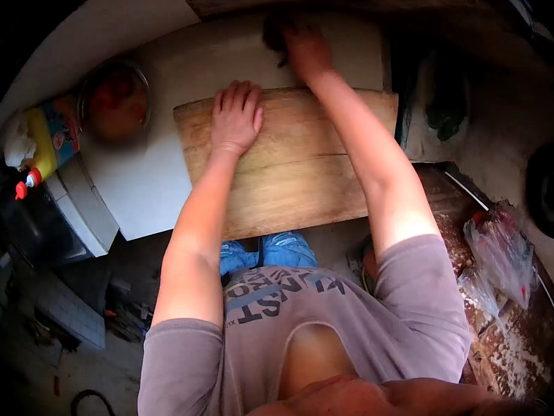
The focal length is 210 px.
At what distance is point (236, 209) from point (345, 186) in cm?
28.5

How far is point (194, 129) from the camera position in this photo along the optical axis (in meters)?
0.38

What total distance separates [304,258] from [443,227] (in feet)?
1.84

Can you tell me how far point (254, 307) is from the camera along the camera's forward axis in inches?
9.23

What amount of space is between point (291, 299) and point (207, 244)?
13.1 centimetres

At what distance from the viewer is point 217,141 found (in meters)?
0.38

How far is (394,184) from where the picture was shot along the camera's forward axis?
0.24 meters

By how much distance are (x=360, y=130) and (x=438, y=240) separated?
7.13 inches

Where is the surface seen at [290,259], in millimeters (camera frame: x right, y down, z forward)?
(39, 154, 625)

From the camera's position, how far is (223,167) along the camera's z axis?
13.83 inches

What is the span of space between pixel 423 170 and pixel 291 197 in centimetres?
101.7

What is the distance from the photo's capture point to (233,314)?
224 mm

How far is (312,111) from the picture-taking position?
1.320 ft

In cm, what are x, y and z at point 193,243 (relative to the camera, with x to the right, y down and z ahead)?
(-10.6, 4.3, 25.2)

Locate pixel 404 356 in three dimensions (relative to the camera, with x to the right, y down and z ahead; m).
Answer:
(0.115, 0.132, 0.132)

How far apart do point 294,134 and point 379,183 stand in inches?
9.17

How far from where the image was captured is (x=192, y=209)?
286mm

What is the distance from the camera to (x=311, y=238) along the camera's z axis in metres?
1.57
